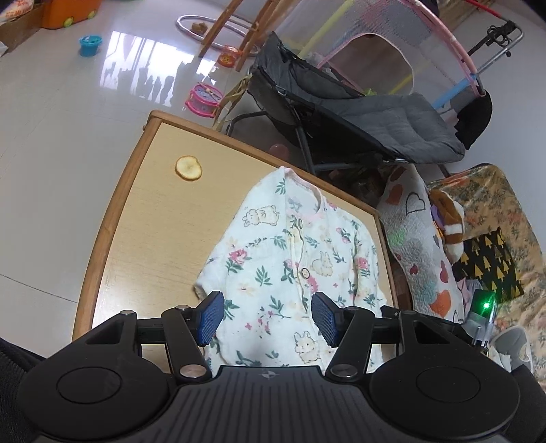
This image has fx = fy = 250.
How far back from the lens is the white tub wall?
Not in the image.
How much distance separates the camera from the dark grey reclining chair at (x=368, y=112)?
About 1020 millimeters.
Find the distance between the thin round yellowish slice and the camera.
About 324 millimeters.
